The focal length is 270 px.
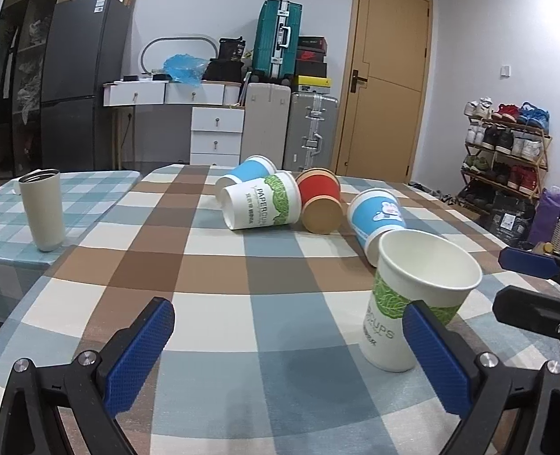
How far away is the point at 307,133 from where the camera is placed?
74.32 inches

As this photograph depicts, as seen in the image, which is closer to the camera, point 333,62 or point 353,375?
point 353,375

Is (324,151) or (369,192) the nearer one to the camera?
(369,192)

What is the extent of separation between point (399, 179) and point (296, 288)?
10.206ft

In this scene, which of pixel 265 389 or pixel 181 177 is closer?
pixel 265 389

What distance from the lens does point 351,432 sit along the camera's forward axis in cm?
13.4

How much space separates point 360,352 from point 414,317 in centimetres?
12.2

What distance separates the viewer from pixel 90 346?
0.548 ft

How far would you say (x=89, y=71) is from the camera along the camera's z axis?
1422mm

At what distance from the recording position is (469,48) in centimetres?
192.9

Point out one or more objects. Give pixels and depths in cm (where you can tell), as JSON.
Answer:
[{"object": "blue rabbit cup", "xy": [378, 219], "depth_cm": 31.1}, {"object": "green band", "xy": [392, 299]}, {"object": "red cup", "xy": [320, 204], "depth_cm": 37.3}, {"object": "cream steel tumbler", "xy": [44, 208]}]

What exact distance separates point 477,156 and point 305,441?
2.521 metres

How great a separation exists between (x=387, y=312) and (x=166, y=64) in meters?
2.053

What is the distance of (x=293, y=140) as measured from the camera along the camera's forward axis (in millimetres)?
1907

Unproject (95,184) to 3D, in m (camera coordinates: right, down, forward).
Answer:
(-0.652, -0.147, 0.798)

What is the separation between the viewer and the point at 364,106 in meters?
2.576

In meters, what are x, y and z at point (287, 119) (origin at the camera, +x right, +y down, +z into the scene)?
(0.047, -0.764, 1.843)

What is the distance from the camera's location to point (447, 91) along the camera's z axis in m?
2.396
